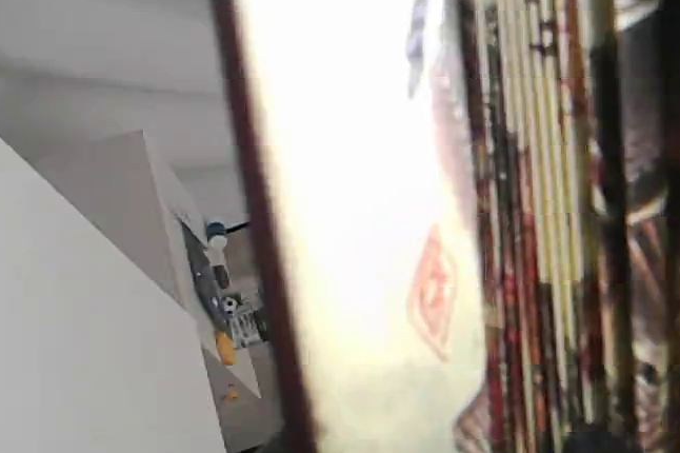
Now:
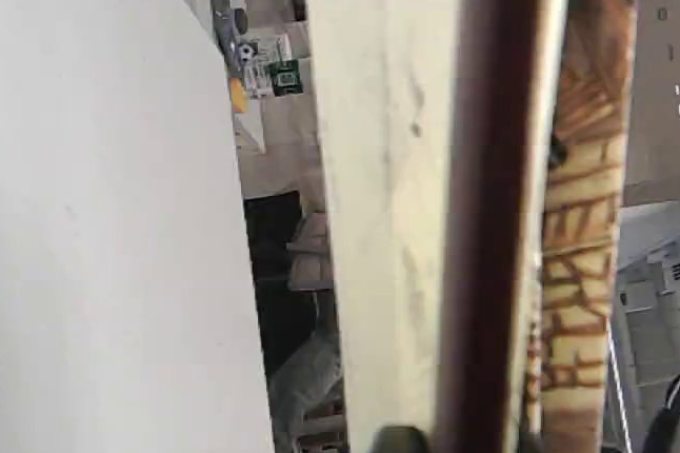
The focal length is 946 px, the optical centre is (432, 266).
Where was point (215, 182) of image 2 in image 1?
[196, 440]
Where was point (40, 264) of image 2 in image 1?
out of view
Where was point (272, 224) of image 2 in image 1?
out of view
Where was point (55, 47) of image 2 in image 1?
[4, 348]
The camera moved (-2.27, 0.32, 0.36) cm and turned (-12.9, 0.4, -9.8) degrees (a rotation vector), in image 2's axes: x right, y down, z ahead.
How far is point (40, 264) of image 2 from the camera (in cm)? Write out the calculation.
Match in image 1: out of view, so can't triangulate
Depth ≈ 33.2 cm
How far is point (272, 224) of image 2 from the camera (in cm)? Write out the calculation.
Match in image 1: out of view, so can't triangulate
Depth ≈ 326.2 cm
